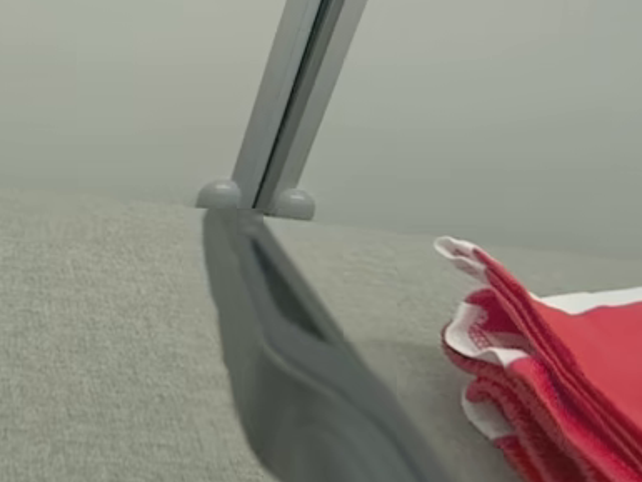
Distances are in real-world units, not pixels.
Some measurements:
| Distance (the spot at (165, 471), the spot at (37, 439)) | 0.042 m |
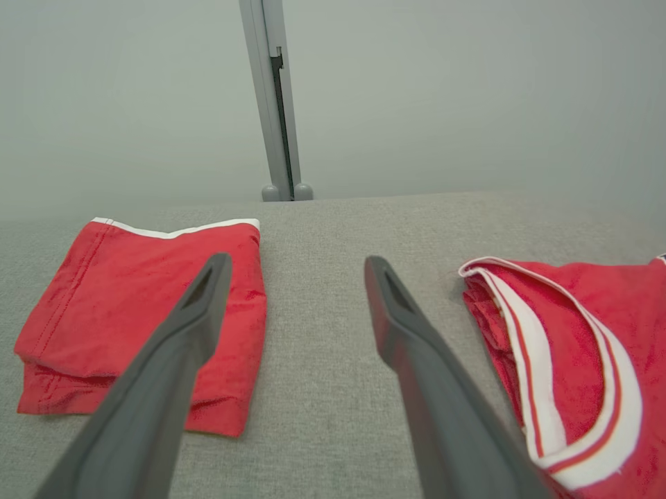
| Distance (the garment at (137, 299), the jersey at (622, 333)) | 0.332 m |
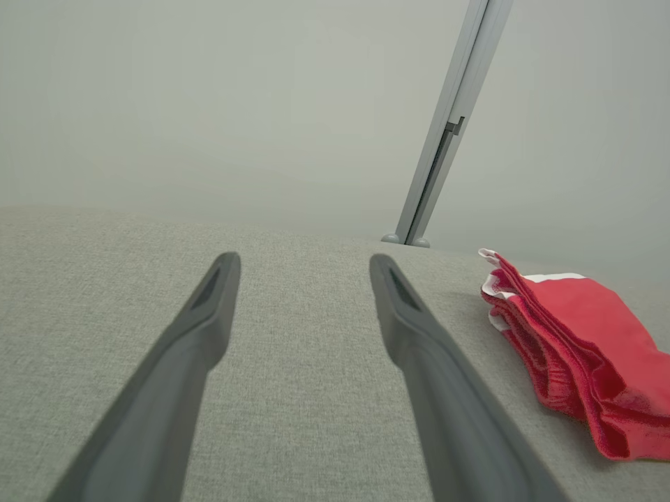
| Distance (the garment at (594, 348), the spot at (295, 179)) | 0.565 m |
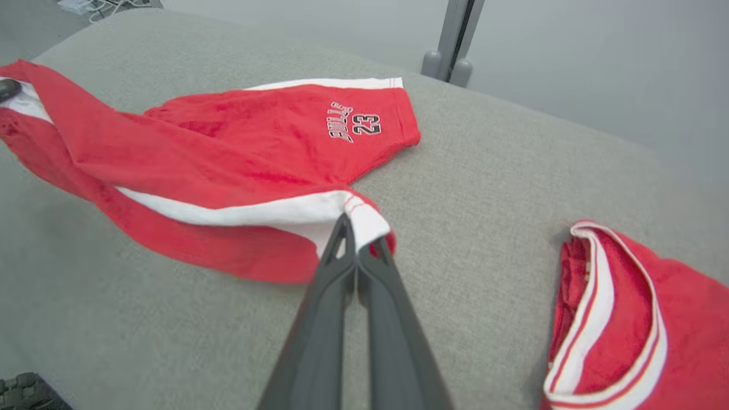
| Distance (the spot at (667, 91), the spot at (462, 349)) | 0.612 m |
